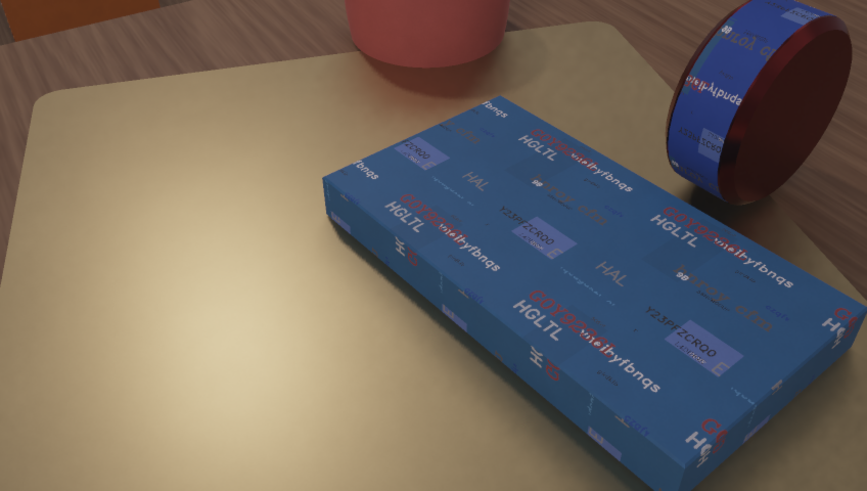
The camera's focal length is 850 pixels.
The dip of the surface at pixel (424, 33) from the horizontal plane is 86°.
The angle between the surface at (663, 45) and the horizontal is 0°.
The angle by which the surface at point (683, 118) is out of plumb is 8°.
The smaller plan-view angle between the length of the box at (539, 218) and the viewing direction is 39°.
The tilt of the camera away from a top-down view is 49°.
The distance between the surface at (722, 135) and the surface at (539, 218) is 0.078 meters.
